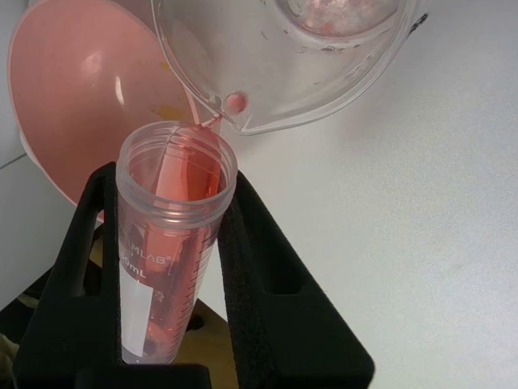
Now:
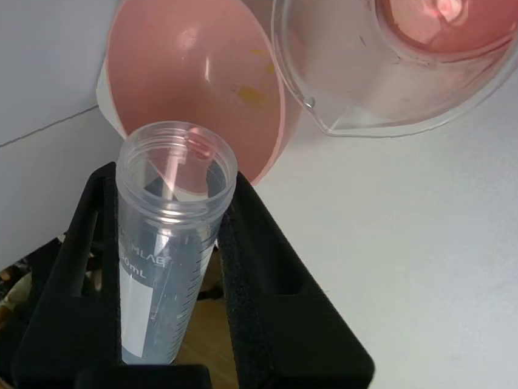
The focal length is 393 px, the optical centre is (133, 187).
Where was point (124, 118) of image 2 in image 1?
[42, 159]
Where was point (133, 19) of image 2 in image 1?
[30, 52]
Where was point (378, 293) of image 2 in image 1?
[342, 296]
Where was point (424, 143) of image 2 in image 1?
[349, 131]
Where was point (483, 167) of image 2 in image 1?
[410, 145]
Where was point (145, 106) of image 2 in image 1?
[64, 142]
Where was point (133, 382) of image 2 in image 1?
on the gripper
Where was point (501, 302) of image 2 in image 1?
[461, 280]
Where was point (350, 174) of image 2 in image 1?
[286, 176]
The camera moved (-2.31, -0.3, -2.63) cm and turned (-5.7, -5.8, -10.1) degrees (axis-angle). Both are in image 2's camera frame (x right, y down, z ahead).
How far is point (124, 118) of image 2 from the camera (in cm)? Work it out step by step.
Match in image 1: (42, 159)
Lens distortion: small
Corrected for the turn = (42, 159) rotated by (5.7, 5.8, 10.1) degrees = (92, 108)
Shift in x = 92 - 124 = -32 px
Pixels from centre = 92 - 133 = -41 px
Depth = (focal length · move right - pixels from centre · move ahead) / shift = (393 · (-2.31) - (-41) · (-2.63)) / (-32) = (-907.83 - 107.83) / (-32) = -1015.66 / (-32) = 31.7 cm
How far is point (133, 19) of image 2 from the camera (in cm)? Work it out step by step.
Match in image 1: (30, 52)
Lens distortion: small
Corrected for the turn = (30, 52) rotated by (5.7, 5.8, 10.1) degrees = (97, -3)
Shift in x = 97 - 133 = -36 px
Pixels from centre = 97 - 133 = -36 px
Depth = (focal length · move right - pixels from centre · move ahead) / shift = (393 · (-2.31) - (-36) · (-2.63)) / (-36) = (-907.83 - 94.68) / (-36) = -1002.51 / (-36) = 27.8 cm
